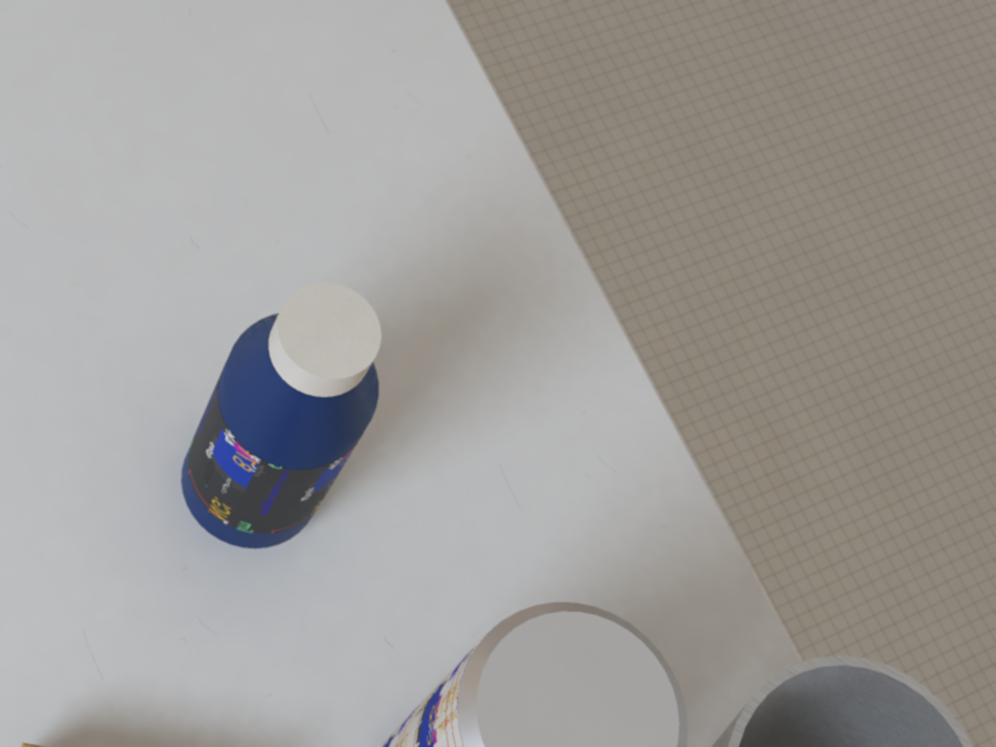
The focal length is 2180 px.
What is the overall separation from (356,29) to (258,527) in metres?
0.210

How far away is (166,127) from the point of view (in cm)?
76.9

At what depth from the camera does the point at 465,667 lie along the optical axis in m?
0.593

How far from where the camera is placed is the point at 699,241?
1.775 meters

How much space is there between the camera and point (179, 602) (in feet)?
2.299

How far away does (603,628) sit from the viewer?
0.605m

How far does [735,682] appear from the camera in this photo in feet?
2.445

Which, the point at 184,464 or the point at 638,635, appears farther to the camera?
the point at 184,464

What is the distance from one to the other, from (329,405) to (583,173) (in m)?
1.158

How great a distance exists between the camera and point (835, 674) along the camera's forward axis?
0.653 metres

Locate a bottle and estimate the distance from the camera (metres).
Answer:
[284, 417], 0.632 metres

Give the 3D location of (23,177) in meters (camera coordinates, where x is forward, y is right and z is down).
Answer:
(0.745, -0.162, -0.067)

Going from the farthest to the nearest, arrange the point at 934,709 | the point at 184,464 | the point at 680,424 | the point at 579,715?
the point at 680,424 → the point at 184,464 → the point at 934,709 → the point at 579,715

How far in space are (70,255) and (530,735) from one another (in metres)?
0.256

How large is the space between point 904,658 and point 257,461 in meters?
1.109

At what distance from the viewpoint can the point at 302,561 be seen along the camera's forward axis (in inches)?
28.28

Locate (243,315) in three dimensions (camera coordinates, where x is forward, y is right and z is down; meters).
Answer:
(0.748, -0.087, -0.020)

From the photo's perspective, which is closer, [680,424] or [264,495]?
[264,495]
